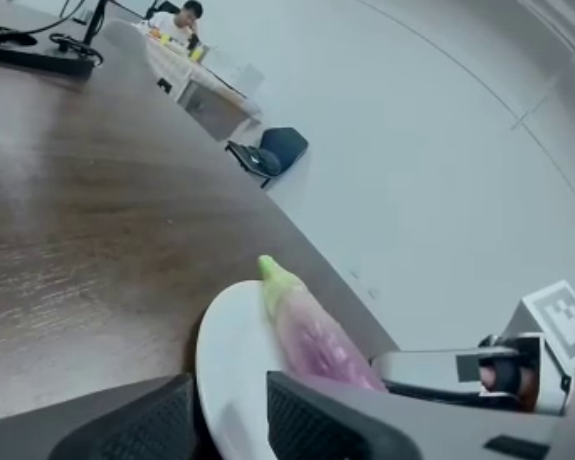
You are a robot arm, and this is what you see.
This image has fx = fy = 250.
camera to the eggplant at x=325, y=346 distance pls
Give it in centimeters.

about 13.6 centimeters

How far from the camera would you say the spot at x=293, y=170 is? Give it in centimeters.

about 218.2 centimeters

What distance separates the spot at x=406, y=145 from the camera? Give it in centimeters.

about 191.2 centimeters

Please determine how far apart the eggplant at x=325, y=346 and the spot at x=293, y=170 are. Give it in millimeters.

about 2126 millimeters

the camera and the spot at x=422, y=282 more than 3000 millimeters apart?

nope

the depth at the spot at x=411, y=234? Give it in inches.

about 77.0 inches

